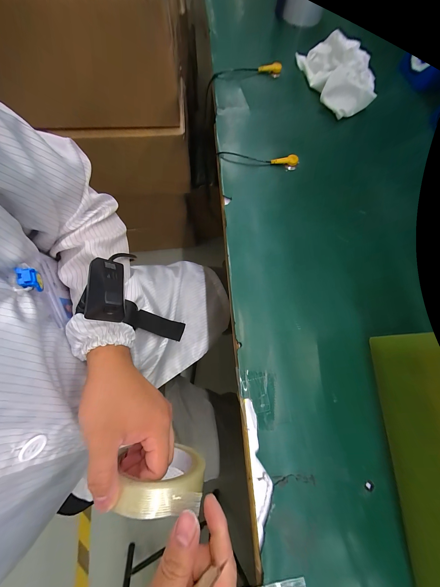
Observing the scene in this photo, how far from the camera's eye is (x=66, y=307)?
25.4 cm

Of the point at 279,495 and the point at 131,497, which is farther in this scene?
the point at 279,495

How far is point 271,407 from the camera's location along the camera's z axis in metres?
0.24

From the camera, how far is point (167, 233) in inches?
35.74

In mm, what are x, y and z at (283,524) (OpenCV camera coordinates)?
(63, 231, 213)

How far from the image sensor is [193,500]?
0.609 feet

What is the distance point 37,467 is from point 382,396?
359mm

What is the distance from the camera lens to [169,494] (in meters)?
0.19

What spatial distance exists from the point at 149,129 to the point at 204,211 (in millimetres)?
299

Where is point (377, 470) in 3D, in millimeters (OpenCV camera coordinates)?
(171, 191, 231)

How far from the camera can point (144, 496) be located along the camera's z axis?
0.18 m

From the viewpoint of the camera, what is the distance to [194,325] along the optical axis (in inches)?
17.31

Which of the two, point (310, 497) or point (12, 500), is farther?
point (310, 497)

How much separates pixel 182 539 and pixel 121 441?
86 millimetres

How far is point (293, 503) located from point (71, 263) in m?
0.35

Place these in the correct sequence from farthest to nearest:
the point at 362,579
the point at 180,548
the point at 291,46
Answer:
1. the point at 291,46
2. the point at 362,579
3. the point at 180,548

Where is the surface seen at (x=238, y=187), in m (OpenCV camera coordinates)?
(0.028, -0.160, 0.322)

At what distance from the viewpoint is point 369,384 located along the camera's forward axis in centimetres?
25.7

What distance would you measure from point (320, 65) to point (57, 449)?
25.68 inches

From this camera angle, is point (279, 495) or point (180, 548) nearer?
point (180, 548)

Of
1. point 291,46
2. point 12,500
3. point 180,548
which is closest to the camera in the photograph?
point 180,548

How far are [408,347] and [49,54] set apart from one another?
3.221ft

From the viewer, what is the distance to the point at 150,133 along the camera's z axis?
531mm
